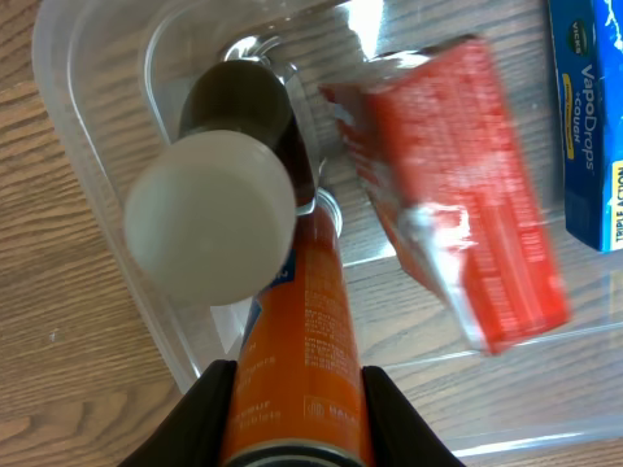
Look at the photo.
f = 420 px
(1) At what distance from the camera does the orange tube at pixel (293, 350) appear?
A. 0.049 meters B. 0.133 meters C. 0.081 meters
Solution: C
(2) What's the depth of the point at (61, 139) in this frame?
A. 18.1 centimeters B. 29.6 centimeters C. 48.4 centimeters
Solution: A
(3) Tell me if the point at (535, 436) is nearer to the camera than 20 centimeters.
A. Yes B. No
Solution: B
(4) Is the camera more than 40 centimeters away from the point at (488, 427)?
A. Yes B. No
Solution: B
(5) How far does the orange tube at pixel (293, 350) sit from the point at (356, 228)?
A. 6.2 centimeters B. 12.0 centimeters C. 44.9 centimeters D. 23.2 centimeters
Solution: B
